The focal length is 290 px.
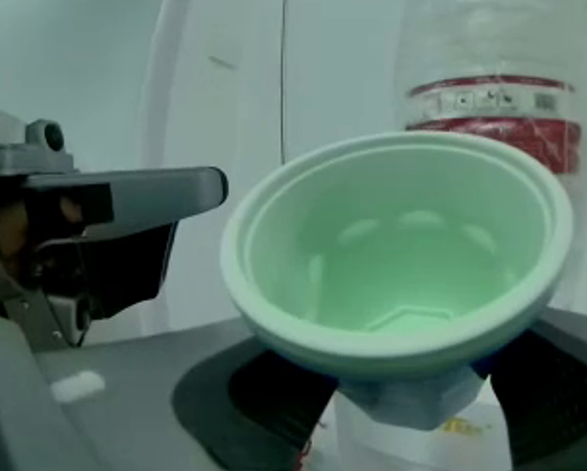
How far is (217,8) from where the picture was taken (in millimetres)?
813

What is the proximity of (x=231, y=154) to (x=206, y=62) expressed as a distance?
293 mm

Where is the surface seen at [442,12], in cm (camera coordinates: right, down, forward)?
(15.3, -25.3, 23.9)

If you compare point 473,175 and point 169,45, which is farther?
point 169,45

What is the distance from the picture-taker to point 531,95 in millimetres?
192

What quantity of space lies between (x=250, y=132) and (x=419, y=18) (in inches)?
26.44

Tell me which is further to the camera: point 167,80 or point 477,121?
point 167,80

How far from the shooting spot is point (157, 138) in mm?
827

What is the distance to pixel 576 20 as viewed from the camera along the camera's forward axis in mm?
152

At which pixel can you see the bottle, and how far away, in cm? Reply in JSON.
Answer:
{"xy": [500, 66], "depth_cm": 20.1}

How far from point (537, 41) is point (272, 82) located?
0.741 m

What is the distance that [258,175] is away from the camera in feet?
2.860

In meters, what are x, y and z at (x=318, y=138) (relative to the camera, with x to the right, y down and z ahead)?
(0.052, -0.232, 0.698)

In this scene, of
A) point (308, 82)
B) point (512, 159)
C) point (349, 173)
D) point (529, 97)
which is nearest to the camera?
point (512, 159)

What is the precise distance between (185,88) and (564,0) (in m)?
0.933

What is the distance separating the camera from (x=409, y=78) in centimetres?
29.7

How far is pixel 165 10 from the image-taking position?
2.420ft

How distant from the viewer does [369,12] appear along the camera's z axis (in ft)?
1.819

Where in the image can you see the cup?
(398, 252)
